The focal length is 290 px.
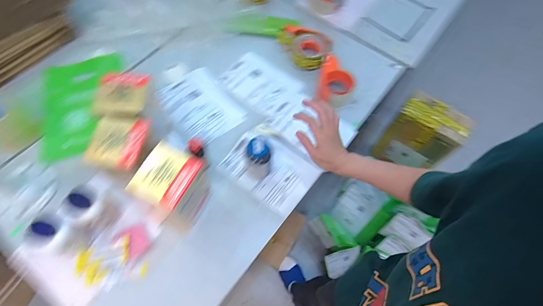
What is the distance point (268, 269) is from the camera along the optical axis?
1.268 meters

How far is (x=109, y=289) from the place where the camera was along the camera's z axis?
580 mm

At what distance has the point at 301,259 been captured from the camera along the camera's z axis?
1.297m

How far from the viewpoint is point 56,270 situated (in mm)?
599

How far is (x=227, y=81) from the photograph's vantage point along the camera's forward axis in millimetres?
823

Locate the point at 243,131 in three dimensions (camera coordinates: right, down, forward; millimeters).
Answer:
(-70, -54, 735)

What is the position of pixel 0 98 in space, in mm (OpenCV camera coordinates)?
(-691, -138, 737)

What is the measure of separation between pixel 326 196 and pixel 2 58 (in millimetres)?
1260

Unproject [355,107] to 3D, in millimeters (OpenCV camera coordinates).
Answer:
(237, -128, 812)

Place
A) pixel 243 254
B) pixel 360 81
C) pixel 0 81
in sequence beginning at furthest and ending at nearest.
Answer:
pixel 360 81
pixel 0 81
pixel 243 254

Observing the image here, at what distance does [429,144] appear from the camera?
1157mm

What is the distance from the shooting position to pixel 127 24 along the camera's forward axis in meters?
0.820

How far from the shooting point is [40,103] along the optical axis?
759 mm

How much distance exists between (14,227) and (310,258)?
1.043 metres

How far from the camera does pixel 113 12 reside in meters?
0.807

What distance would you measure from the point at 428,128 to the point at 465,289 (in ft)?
3.316

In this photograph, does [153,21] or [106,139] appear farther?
[153,21]

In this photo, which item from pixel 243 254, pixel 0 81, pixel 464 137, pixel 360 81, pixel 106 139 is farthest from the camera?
pixel 464 137

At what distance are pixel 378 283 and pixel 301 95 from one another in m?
0.506

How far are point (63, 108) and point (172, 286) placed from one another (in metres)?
0.545

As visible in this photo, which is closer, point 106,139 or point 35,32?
point 106,139

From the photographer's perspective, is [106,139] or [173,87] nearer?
[106,139]

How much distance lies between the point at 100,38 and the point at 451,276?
3.089ft
